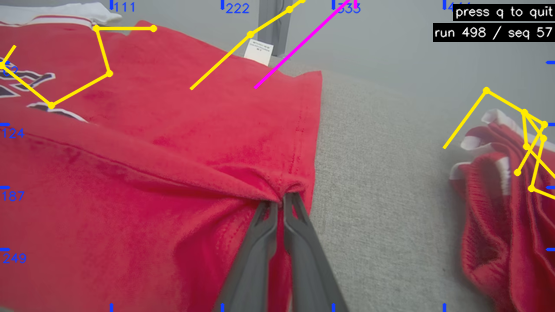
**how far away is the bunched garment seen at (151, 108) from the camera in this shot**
6.0 in

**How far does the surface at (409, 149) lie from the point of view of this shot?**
7.1 in

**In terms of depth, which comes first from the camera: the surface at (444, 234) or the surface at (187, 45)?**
The surface at (444, 234)

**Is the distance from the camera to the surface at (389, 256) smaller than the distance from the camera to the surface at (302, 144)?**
Yes

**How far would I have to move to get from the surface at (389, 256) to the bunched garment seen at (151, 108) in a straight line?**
7.2 in

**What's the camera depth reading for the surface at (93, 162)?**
4.6 in

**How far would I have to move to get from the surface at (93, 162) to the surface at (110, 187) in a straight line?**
0.7 in

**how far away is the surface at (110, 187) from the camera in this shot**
4.5 in

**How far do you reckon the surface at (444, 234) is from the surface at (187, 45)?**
10.0 in

